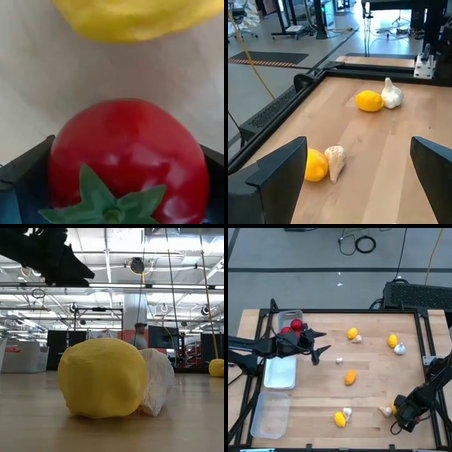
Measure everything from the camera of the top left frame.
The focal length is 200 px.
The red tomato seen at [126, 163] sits 44 millimeters from the gripper's fingertips.
